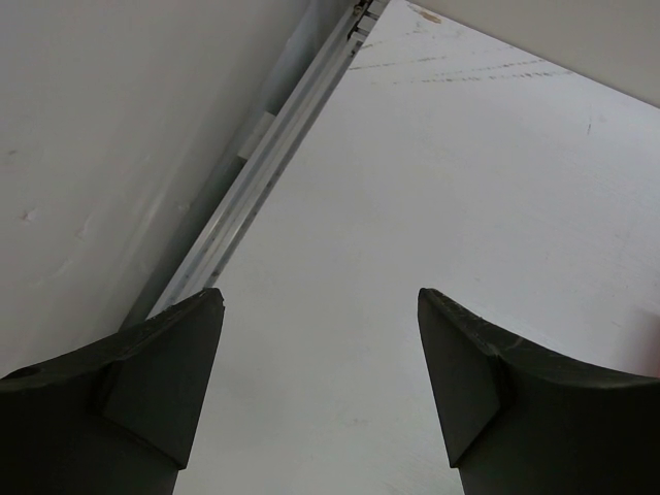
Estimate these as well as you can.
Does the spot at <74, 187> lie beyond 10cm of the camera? yes
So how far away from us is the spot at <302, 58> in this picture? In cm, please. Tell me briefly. Looks like 55.9cm.
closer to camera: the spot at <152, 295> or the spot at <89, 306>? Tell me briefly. The spot at <89, 306>, it seems.
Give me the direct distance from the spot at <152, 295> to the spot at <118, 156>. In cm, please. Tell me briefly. Looks like 19.5cm.
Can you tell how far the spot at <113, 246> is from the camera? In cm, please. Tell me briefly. Approximately 39.3cm.
